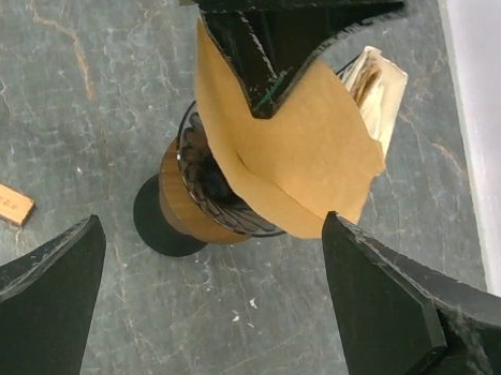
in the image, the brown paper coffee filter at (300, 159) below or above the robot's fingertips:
above
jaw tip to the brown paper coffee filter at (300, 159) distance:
11.5 centimetres
